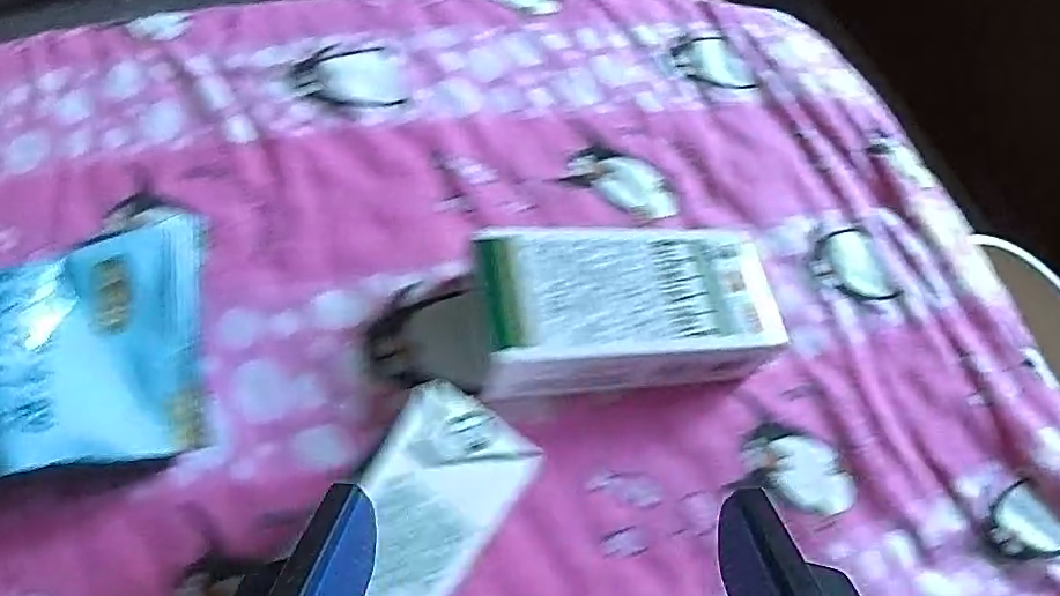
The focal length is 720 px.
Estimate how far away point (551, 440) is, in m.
0.23
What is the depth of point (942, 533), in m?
0.25
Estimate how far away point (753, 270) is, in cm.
25.8
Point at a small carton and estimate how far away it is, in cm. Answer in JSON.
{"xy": [584, 310], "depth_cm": 23.0}
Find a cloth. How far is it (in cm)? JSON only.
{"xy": [339, 142], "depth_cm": 27.4}
